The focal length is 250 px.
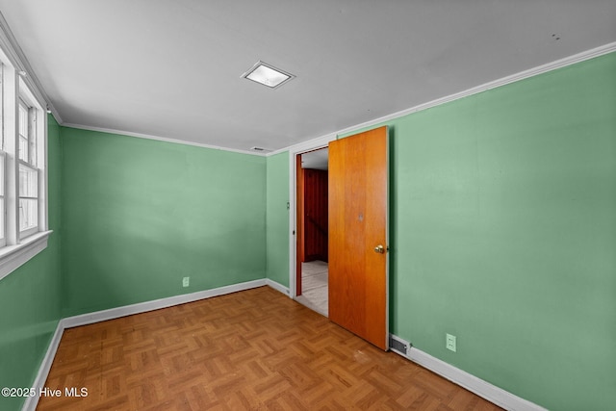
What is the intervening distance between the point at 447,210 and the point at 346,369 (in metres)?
1.56

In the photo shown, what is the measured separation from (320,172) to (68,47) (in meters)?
5.03

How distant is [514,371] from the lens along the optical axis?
1.69 m

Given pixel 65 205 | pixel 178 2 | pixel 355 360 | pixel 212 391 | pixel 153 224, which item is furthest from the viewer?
pixel 153 224

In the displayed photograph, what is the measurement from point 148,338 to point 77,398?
79cm

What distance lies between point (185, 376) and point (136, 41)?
2.33m

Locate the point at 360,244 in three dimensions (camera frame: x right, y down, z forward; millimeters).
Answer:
(539, 405, 2578)

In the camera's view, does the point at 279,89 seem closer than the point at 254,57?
No

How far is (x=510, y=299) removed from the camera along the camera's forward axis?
5.65ft

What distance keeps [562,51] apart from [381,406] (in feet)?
8.01

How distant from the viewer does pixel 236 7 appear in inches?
42.6

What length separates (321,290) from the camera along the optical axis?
399 centimetres

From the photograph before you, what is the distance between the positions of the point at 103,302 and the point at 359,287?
9.67ft

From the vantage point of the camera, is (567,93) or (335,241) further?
(335,241)

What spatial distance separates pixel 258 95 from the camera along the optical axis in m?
1.99

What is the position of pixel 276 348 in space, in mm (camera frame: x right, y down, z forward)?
(-299, 1369, 2396)

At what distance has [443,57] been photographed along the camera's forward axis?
1460 millimetres

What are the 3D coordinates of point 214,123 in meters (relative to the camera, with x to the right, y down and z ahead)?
(-1.01, -0.88, 2.69)

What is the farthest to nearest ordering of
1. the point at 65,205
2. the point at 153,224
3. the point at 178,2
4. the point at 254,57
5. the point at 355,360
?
the point at 153,224 > the point at 65,205 > the point at 355,360 > the point at 254,57 > the point at 178,2

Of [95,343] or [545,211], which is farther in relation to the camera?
[95,343]

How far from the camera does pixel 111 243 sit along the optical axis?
297 cm

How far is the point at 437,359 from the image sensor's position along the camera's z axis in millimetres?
2064

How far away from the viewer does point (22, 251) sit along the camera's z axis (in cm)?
142
